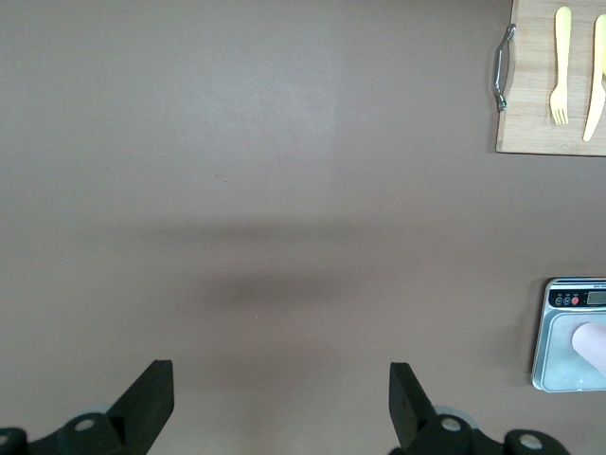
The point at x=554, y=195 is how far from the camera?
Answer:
about 584 mm
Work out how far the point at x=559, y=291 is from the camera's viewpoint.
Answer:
about 597 mm
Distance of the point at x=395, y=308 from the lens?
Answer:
about 593 mm
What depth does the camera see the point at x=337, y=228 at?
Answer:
about 558 mm
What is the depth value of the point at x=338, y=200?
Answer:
about 550 mm
